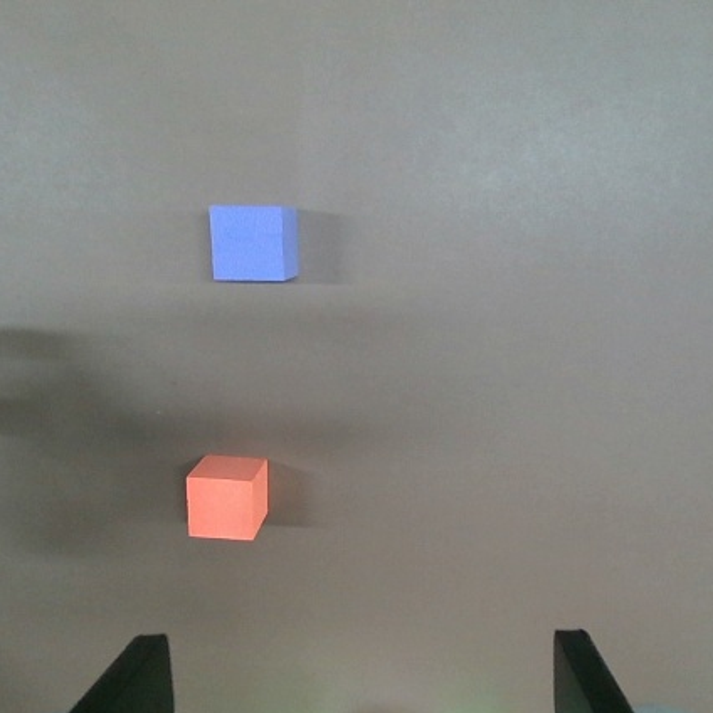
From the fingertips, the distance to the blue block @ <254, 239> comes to 43.0 centimeters.
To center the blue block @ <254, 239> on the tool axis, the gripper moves 10.9 centimeters to the left and 15.2 centimeters up.
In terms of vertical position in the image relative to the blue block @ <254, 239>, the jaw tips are further down.
